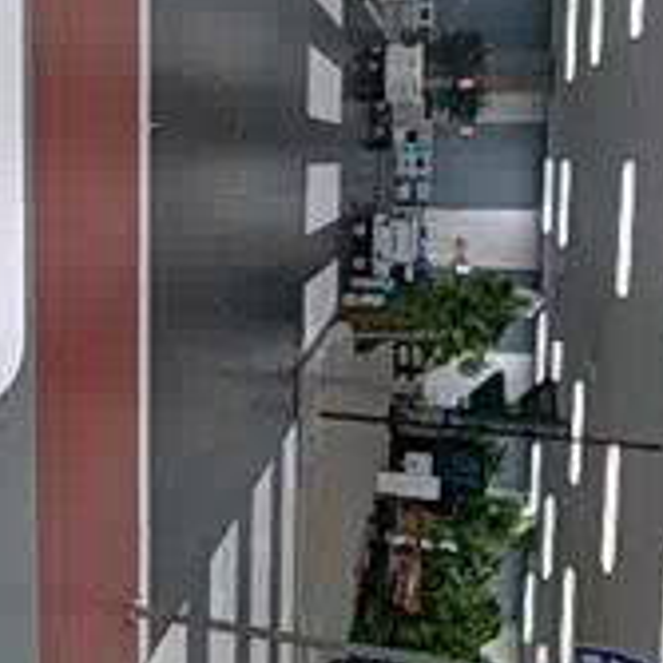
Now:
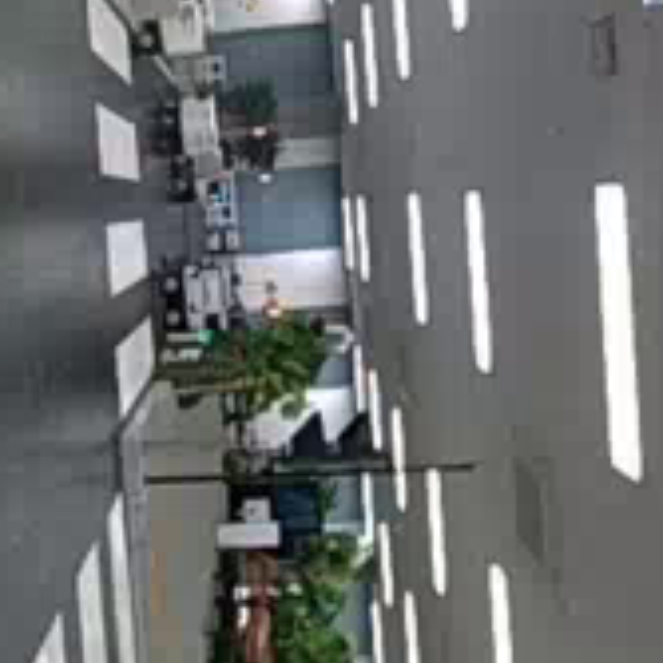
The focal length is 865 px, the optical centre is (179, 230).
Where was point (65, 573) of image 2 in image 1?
[243, 486]
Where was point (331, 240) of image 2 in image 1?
[528, 201]
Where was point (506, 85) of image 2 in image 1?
out of view
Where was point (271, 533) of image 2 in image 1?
[431, 488]
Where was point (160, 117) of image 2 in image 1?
[366, 62]
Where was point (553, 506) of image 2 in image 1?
out of view
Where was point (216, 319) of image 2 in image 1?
[402, 269]
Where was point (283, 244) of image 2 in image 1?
[475, 201]
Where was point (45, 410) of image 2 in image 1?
[240, 335]
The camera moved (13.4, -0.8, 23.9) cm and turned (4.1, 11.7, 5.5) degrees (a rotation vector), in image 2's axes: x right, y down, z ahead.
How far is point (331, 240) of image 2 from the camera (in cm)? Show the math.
In image 1: (528, 201)
Lens distortion: small
Corrected for the turn = (528, 201) rotated by (-4.1, -11.7, -5.5) degrees = (335, 240)
Parallax in x = 335 - 331 = 4 px, too small to triangulate
Depth by eye ≈ 1103.6 cm
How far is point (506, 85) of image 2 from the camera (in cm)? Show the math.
In image 1: out of view, so can't triangulate
Depth by eye ≈ 523.7 cm
